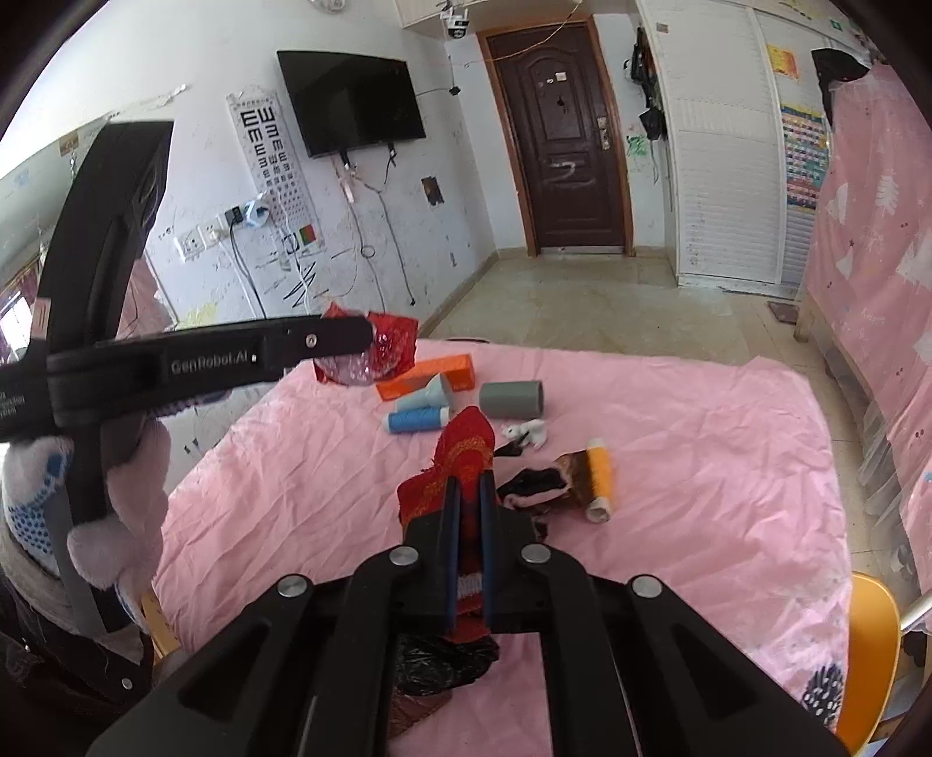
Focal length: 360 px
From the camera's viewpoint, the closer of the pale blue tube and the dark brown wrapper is the dark brown wrapper.
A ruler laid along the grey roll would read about 5.1 cm.
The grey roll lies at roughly 26.8 cm from the camera.
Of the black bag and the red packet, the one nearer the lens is the black bag.
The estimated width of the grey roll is 3.0 cm.
